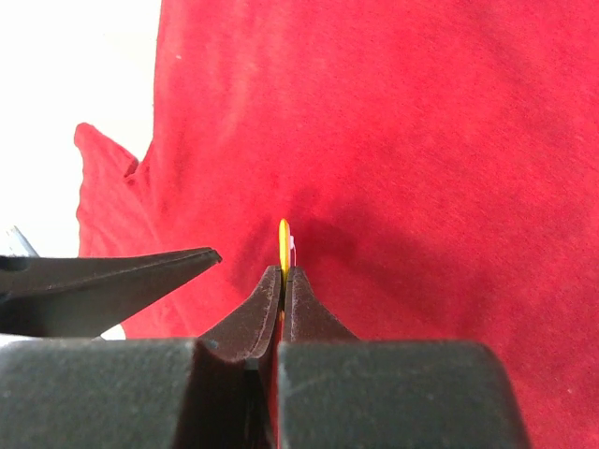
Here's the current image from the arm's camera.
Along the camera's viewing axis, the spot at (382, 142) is 139 mm out.
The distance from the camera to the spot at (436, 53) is 119 mm.
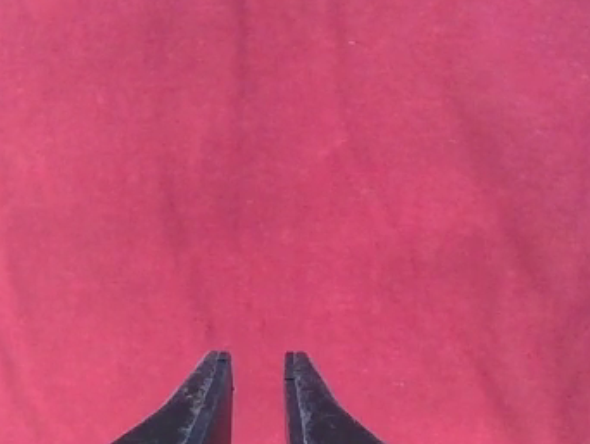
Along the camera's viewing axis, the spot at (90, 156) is 232 mm out.
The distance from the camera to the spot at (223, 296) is 238 mm.
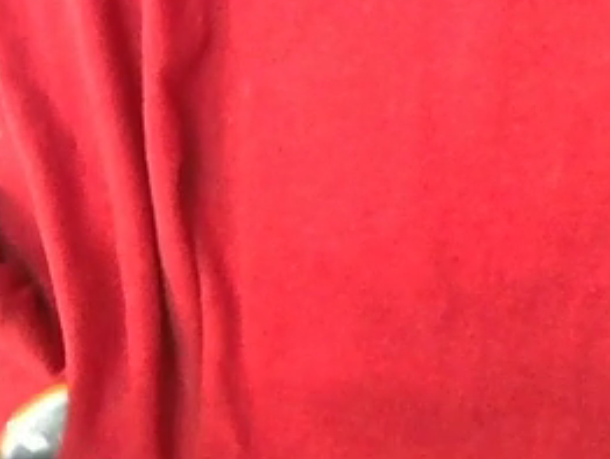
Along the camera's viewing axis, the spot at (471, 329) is 242 mm out.
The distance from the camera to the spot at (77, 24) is 342 mm.
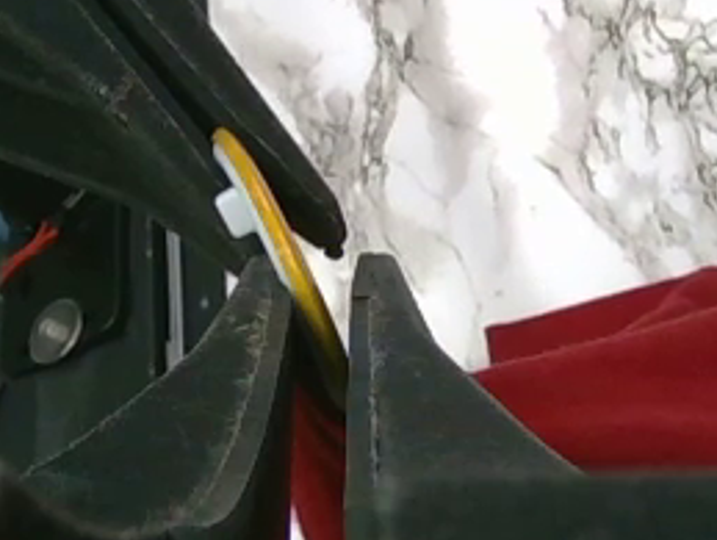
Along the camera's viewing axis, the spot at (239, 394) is 97 mm out.
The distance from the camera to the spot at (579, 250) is 366 mm.
